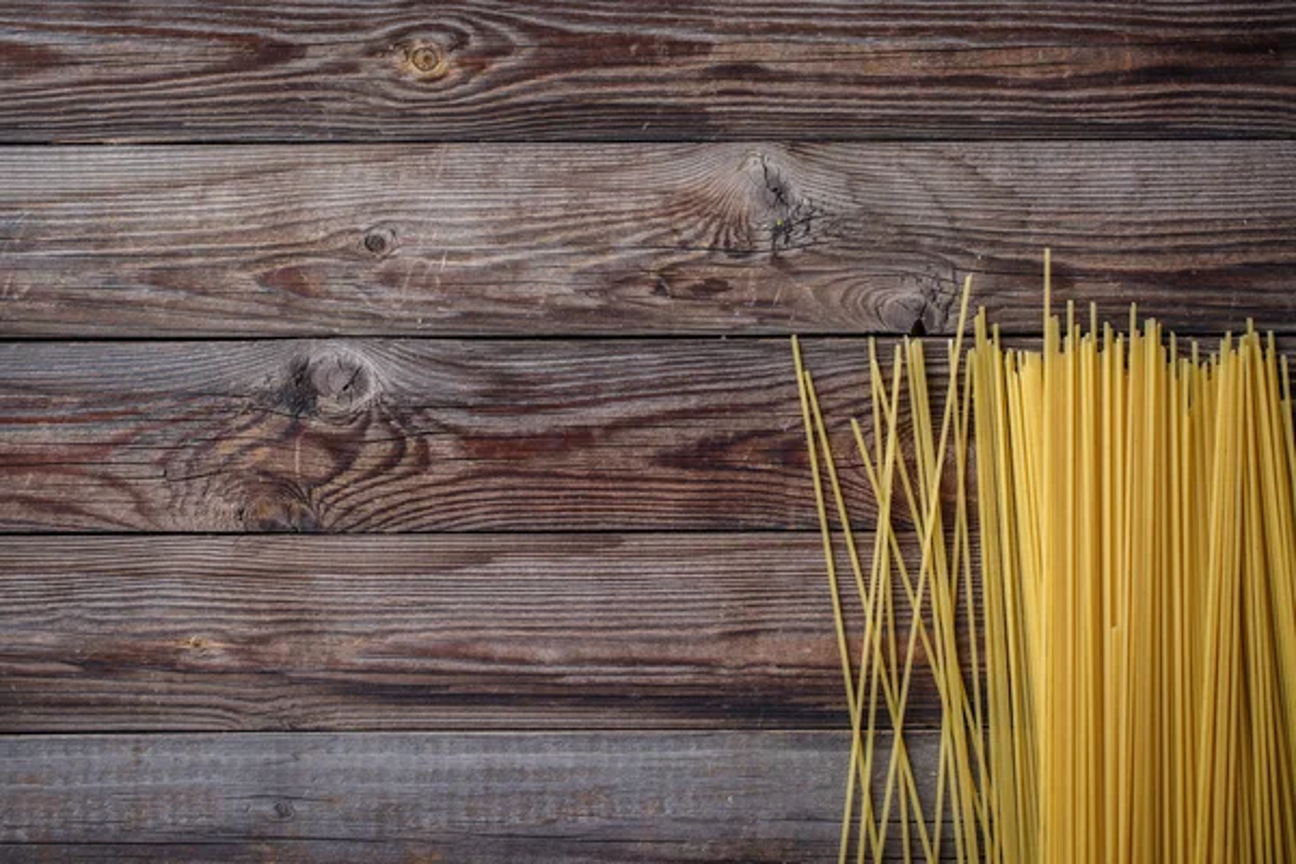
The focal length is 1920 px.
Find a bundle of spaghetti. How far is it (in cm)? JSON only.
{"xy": [1070, 599], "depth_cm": 59.6}
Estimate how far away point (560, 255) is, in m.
0.632
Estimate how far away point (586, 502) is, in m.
0.627
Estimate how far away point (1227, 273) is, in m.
0.630
